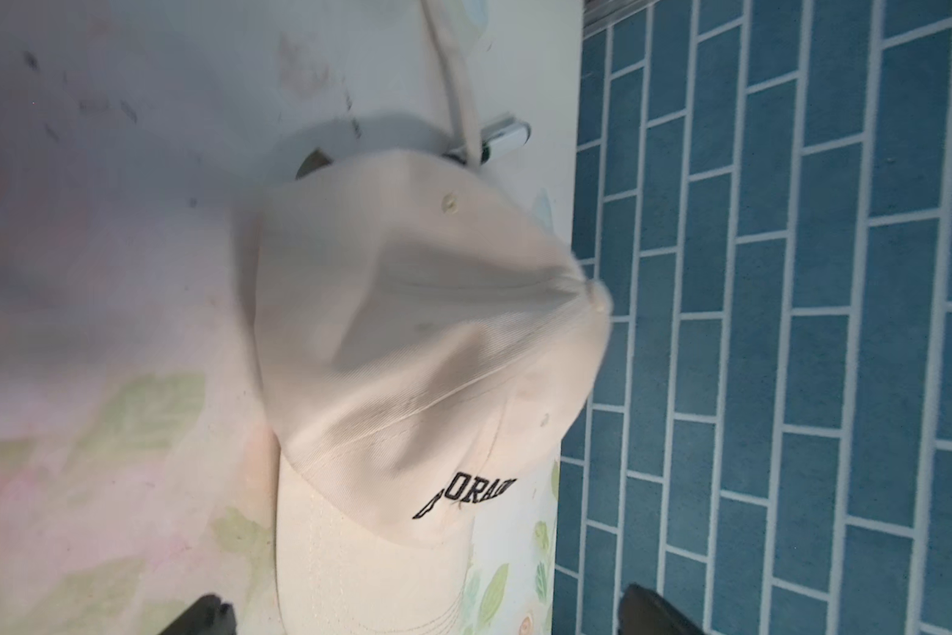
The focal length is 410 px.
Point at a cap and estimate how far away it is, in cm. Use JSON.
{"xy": [432, 317], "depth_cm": 16.4}
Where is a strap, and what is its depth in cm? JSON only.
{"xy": [436, 16], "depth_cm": 25.5}
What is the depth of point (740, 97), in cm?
36.4
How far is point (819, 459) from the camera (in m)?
0.337
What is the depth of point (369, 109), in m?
0.222
